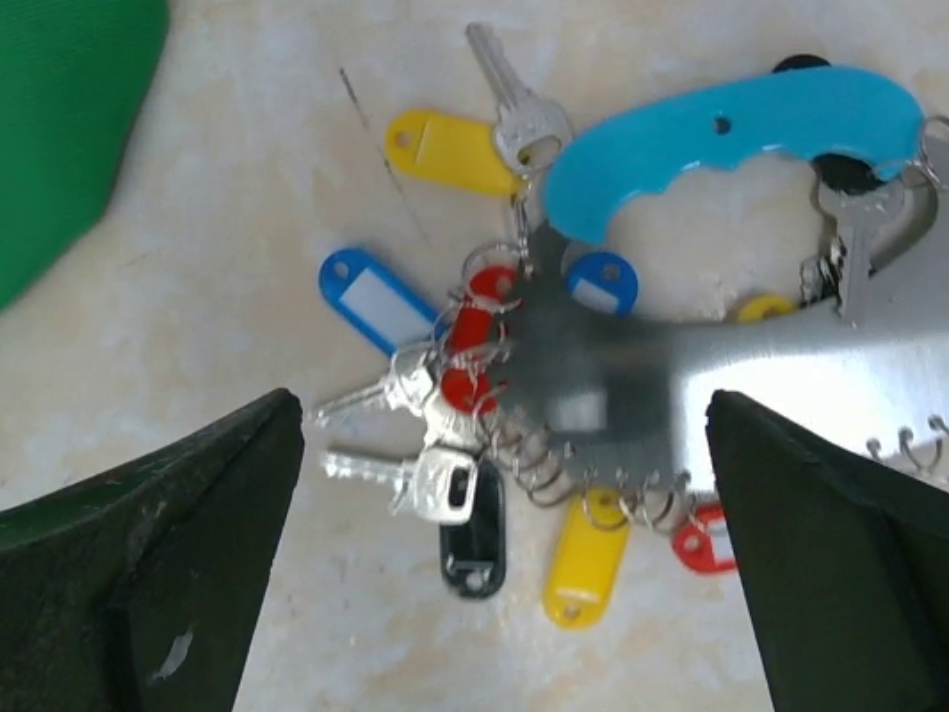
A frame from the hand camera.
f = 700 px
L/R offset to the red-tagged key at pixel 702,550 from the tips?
My estimate is 6.1 centimetres right.
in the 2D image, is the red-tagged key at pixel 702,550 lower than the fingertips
Yes.
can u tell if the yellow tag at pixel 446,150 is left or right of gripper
Left, as far as I can tell.
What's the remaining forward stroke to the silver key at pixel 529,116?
Approx. 11.2 centimetres.
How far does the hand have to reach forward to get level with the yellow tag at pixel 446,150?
Estimated 10.4 centimetres.
